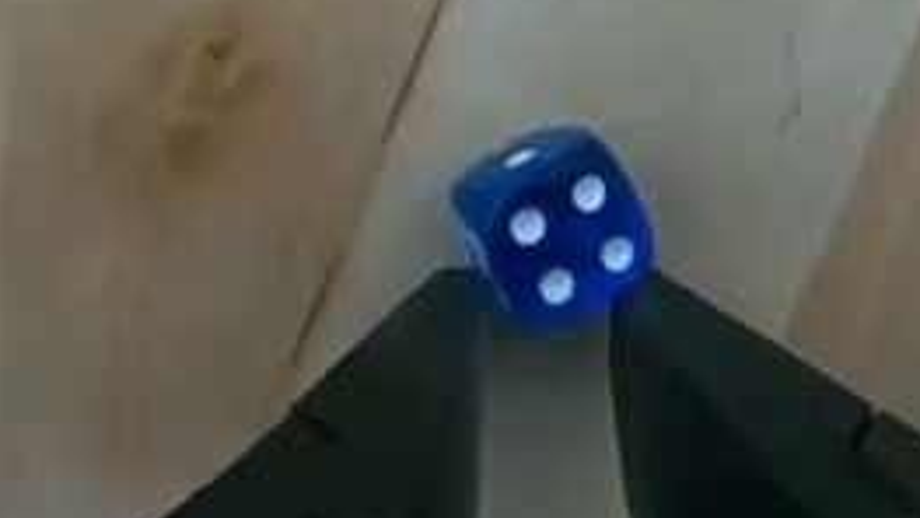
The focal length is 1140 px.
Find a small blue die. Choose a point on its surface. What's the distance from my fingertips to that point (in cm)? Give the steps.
Where the fingertips would meet: pixel (552, 310), depth ≈ 11.0 cm
Small blue die: pixel (550, 211), depth ≈ 10.0 cm
Forward = object depth − fingertip depth = 10.0 − 11.0 = -1.0 cm
Right of the fingertips ≈ -0.1 cm
Down from the fingertips ≈ -1.0 cm
Straight-line distance = √(forward² + right² + down²) = √((-1.0)² + (-0.1)² + (-1.0)²) = 1.4 cm
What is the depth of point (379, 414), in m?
0.07
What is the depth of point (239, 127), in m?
0.11
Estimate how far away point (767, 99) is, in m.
0.12
